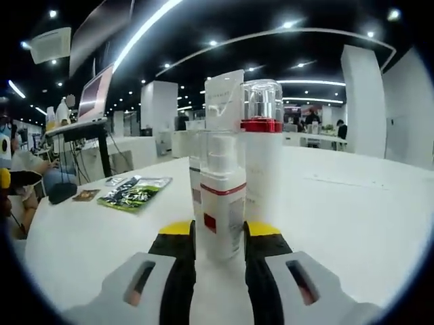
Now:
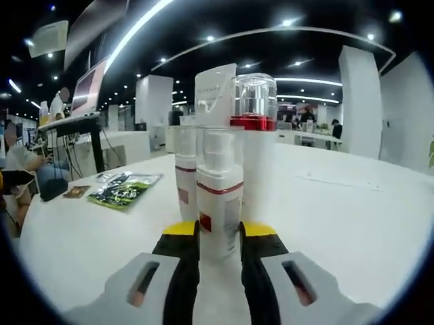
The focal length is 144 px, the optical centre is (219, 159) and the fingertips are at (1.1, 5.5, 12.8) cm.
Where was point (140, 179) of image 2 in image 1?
[149, 182]
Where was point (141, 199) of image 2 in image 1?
[152, 202]
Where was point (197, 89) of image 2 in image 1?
[207, 94]
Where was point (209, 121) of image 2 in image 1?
[220, 125]
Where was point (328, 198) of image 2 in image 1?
[334, 198]
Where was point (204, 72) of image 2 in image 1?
[213, 78]
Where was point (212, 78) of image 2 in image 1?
[221, 84]
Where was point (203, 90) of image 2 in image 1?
[213, 95]
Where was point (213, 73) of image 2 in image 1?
[223, 79]
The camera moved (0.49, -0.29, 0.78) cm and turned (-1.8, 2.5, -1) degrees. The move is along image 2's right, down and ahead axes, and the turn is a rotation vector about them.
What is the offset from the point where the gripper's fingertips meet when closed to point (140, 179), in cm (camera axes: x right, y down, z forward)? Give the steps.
Match in image 1: (149, 182)
Lens distortion: too large to triangulate
Depth by eye ≈ 29.7 cm
Right of the camera ≈ -18.7 cm
Down from the camera ≈ 4.7 cm
Offset = (right, down, depth) − fingertips = (-18.7, 4.7, 29.7) − (1.1, 5.5, 12.8) = (-19.8, -0.8, 16.9) cm
Is that point where the fingertips would close? no
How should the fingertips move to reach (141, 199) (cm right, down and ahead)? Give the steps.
Match in image 1: (152, 202)
Lens distortion: too large to triangulate
Depth by eye ≈ 21.7 cm
Right of the camera ≈ -13.7 cm
Down from the camera ≈ 7.1 cm
Offset = (right, down, depth) − fingertips = (-13.7, 7.1, 21.7) − (1.1, 5.5, 12.8) = (-14.8, 1.6, 8.9) cm
Is that point where the fingertips would close? no
